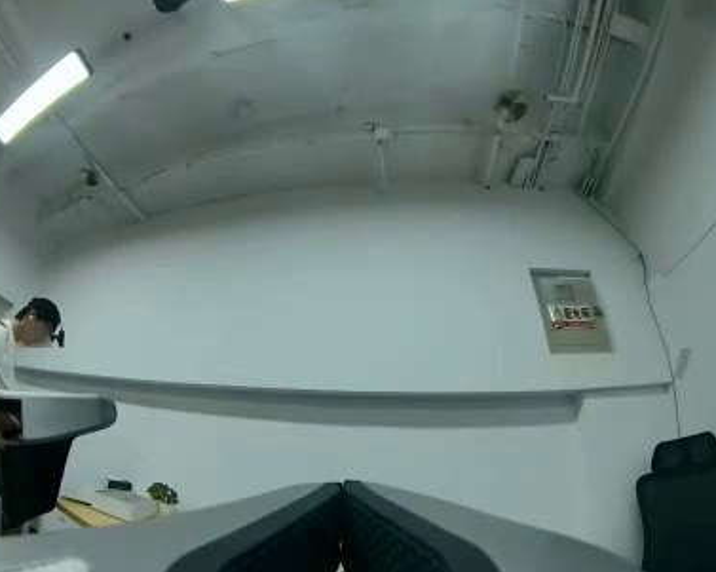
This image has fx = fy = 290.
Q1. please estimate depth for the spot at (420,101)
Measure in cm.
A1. 180.7 cm

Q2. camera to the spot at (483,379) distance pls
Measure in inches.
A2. 48.7 in

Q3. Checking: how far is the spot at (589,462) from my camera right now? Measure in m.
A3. 1.026 m

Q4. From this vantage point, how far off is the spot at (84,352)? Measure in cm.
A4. 161.2 cm

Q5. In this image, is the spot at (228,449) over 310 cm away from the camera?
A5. No

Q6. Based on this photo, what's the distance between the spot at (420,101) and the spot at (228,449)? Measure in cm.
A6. 243.7 cm

